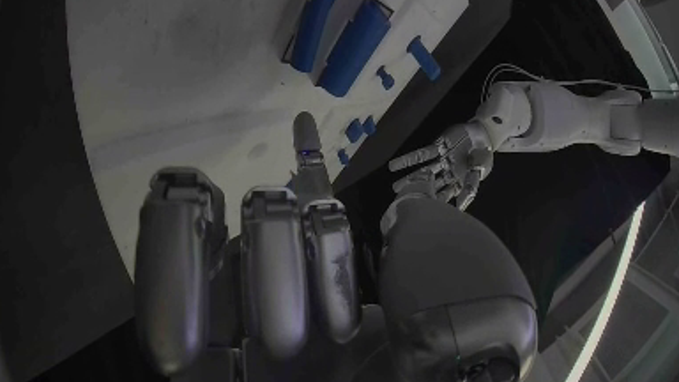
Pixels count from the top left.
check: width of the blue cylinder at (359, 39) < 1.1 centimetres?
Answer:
No
